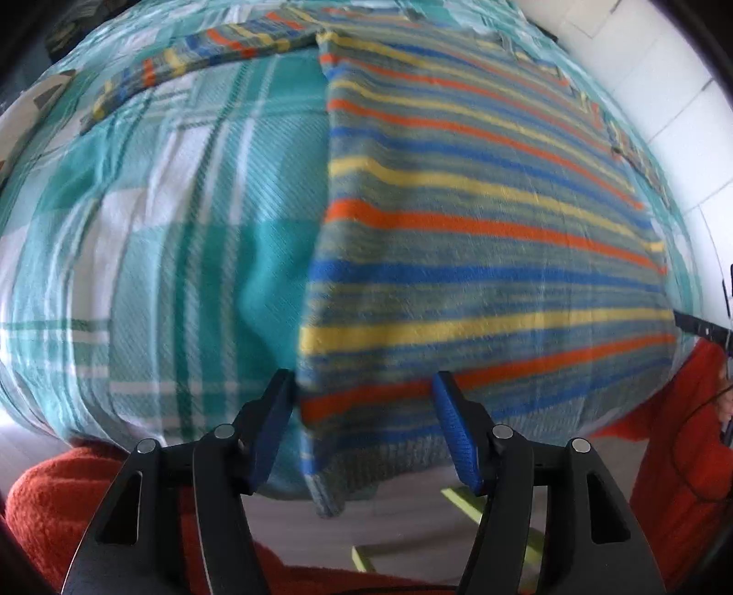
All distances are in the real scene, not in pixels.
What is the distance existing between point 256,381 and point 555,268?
17.4 centimetres

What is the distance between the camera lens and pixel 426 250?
128 mm

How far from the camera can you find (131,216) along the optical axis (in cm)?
10.7

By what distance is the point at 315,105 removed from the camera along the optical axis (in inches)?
5.68

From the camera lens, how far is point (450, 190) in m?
0.14

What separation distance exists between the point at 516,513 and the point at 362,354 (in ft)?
0.28

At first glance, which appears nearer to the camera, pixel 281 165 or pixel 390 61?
pixel 281 165

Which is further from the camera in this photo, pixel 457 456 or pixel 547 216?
pixel 547 216

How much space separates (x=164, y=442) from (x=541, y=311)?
20.3 centimetres

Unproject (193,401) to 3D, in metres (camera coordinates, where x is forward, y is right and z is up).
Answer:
(0.099, -0.071, -0.041)

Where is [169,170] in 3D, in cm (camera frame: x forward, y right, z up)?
(11.8, -10.8, 7.5)

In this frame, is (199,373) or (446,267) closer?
(199,373)

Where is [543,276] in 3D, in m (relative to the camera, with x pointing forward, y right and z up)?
(0.140, 0.105, 0.016)

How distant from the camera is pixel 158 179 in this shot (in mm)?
116

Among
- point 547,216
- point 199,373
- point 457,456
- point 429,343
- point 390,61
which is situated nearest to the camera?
point 457,456

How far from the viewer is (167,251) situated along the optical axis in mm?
106

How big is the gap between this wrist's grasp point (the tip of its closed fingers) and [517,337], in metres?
0.08

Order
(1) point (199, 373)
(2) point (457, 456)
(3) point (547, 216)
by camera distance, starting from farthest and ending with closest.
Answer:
(3) point (547, 216) > (1) point (199, 373) > (2) point (457, 456)

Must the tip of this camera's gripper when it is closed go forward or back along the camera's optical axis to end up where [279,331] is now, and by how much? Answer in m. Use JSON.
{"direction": "back", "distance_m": 0.019}

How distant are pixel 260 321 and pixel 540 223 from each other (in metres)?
0.17

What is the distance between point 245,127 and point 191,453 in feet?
0.54

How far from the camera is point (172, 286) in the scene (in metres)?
0.10

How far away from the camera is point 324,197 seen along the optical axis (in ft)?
0.42

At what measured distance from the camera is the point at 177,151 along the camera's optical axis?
4.80 inches

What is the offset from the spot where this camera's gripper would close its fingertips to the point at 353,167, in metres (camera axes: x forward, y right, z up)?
(0.001, -0.004, 0.103)

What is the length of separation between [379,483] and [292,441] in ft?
0.16

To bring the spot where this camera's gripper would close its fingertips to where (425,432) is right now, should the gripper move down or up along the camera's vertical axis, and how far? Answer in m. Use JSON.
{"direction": "down", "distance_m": 0.025}
